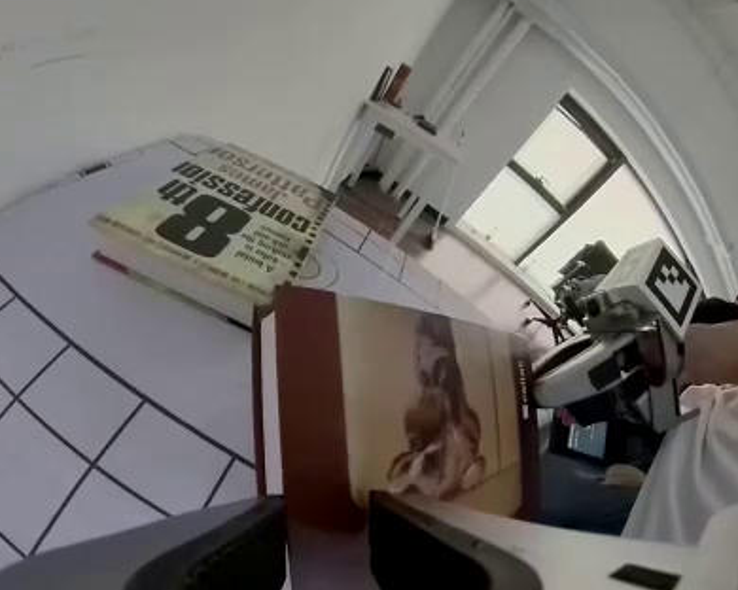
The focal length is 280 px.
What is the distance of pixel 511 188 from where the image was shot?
9.291ft

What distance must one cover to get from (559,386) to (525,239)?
332.1cm

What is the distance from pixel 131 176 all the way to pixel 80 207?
0.263 ft

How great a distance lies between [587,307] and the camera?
2.511m

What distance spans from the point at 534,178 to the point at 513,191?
0.271 metres

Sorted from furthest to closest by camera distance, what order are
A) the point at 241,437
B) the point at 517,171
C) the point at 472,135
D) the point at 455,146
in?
the point at 517,171
the point at 472,135
the point at 455,146
the point at 241,437

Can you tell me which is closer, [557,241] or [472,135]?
[472,135]

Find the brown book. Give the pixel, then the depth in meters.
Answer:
(404,426), 0.114 meters

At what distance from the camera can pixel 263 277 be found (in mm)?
215

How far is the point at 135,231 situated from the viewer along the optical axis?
0.175 metres

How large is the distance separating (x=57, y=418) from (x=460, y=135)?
2.624 metres

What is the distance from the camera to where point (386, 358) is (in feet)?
0.395

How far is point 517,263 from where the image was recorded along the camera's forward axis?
10.489 feet

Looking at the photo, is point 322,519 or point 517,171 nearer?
point 322,519

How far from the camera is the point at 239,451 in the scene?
151mm

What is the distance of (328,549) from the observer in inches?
3.02

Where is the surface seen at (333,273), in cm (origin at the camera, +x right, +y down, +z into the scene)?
(-4.0, -2.6, 33.2)

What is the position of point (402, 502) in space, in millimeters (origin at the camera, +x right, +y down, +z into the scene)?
(13, 65, 76)
